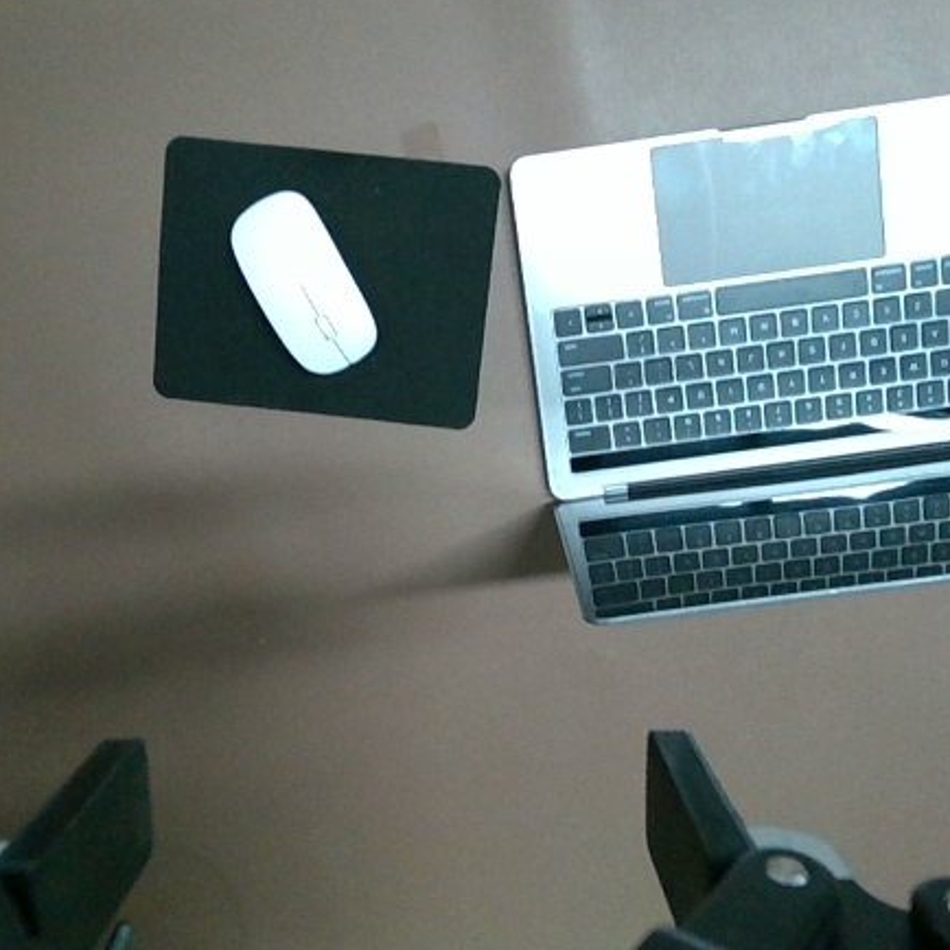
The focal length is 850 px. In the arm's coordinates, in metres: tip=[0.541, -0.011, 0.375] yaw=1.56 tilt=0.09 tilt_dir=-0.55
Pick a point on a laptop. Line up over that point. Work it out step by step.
Laptop: pixel (778, 294)
Spot straight below the gripper: (467, 433)
Error right in the picture ≈ 0.188 m
Error up in the picture ≈ 0.084 m
Picture right, in the arm's axes = (cos(yaw), sin(yaw)) = (cos(1.56), sin(1.56)) = (0.011, 1.000)
Picture up, in the arm's axes = (-sin(yaw), cos(yaw)) = (-1.000, 0.011)
Move = error right × picture right + error up × picture up = 0.188 × (0.011, 1.000) + 0.084 × (-1.000, 0.011) = (-0.082, 0.189) m
Goal = tip + move = (0.541, -0.011) + (-0.082, 0.189) = (0.459, 0.178) m
Distance to move = √((-0.082)² + 0.189²) = 0.206 m
Lined up before the move (within 0.02 m)? 0.206 ≥ 0.02, so no
